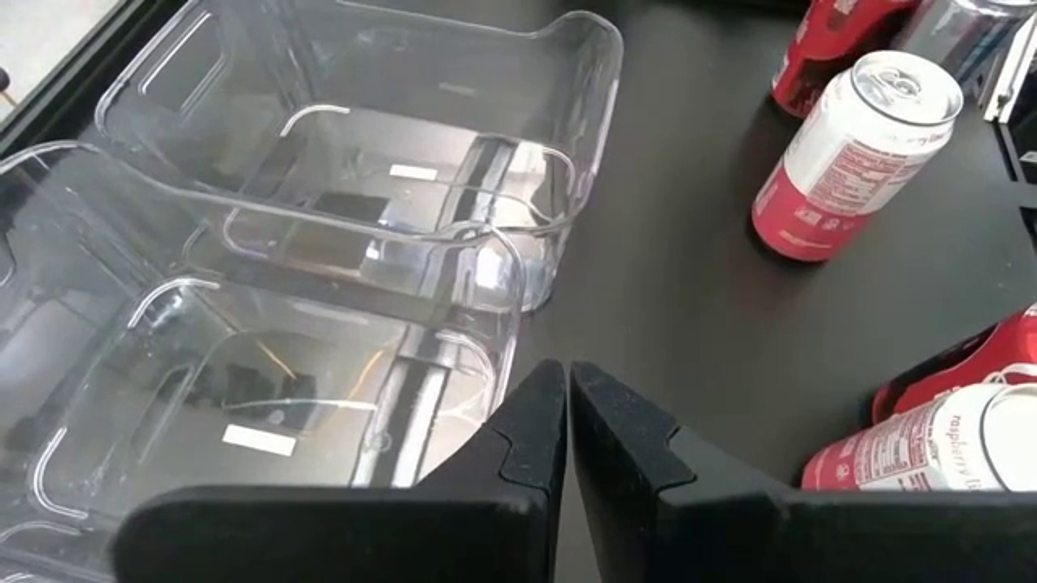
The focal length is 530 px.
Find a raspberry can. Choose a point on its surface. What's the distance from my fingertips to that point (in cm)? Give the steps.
Where the fingertips would meet: pixel (571, 389), depth ≈ 11.0 cm
Raspberry can: pixel (877, 128), depth ≈ 26.2 cm
Forward = object depth - fingertip depth = 26.2 - 11.0 = 15.2 cm
Right of the fingertips ≈ 16.9 cm
Down from the fingertips ≈ -10.5 cm
Distance = sqrt(forward^2 + right^2 + down^2) = sqrt(15.2^2 + 16.9^2 + (-10.5)^2) = 25.0 cm
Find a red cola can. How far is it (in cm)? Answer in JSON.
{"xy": [848, 26], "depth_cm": 36.1}
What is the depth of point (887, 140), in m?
0.262
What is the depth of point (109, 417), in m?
0.289
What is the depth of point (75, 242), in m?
0.275
